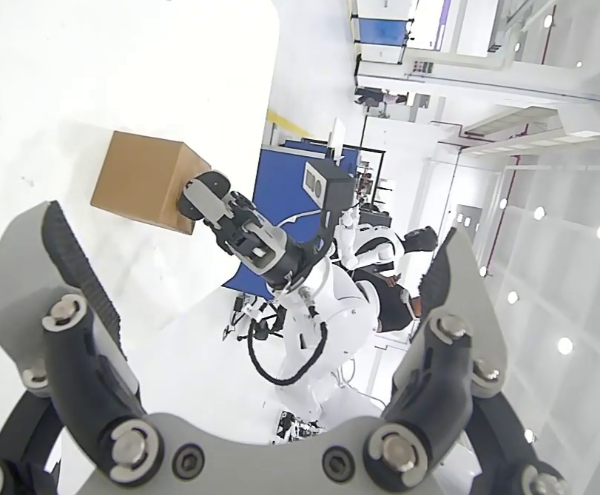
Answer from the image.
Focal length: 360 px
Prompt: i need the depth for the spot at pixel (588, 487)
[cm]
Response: It's roughly 483.8 cm from the lens.

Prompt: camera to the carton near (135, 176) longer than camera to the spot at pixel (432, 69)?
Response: no

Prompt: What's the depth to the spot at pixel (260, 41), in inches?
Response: Close to 25.5 in.

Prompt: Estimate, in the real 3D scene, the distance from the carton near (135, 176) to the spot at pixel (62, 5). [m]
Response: Estimated: 0.153 m.

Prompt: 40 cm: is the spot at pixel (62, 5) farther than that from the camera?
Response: no

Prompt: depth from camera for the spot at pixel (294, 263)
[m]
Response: Estimated at 0.395 m.

